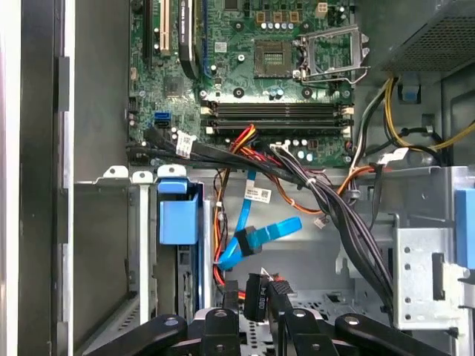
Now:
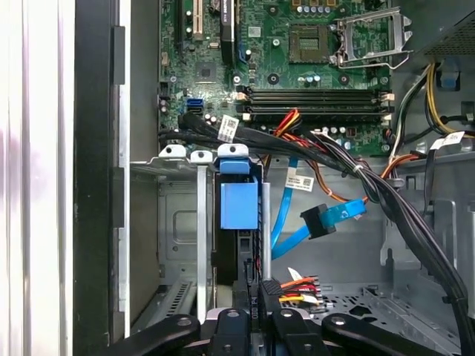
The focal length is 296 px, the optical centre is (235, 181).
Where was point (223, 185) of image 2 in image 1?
[162, 203]
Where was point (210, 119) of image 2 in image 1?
[176, 132]
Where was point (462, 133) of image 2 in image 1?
[406, 149]
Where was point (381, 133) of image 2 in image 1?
[343, 145]
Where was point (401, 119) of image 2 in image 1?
[363, 131]
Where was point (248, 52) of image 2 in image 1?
[213, 67]
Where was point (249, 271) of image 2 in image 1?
[188, 283]
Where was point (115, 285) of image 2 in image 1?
[59, 297]
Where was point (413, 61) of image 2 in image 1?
[374, 75]
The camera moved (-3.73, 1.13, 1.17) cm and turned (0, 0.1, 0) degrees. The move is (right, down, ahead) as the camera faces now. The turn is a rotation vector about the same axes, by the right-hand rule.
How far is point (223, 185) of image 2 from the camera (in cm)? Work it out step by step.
Match in image 1: (162, 203)
Lens distortion: small
Corrected for the turn = (162, 203) rotated by (0, -0.1, 0) degrees = (161, 203)
Shift in x = 161 - 223 = -62 px
Pixels from centre = 161 - 235 = -74 px
Depth = (focal length · move right - pixels from centre · move ahead) / shift = (296 · (-3.73) - (-74) · 1.17) / (-62) = (-1104.08 - (-86.58)) / (-62) = -1017.5 / (-62) = 16.4 cm
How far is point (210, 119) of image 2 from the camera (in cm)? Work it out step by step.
Match in image 1: (176, 132)
Lens distortion: small
Corrected for the turn = (176, 132) rotated by (0, -0.1, 0) degrees = (175, 132)
Shift in x = 175 - 210 = -35 px
Pixels from centre = 175 - 235 = -60 px
Depth = (focal length · move right - pixels from centre · move ahead) / shift = (296 · (-3.73) - (-60) · 1.17) / (-35) = (-1104.08 - (-70.2)) / (-35) = -1033.88 / (-35) = 29.5 cm
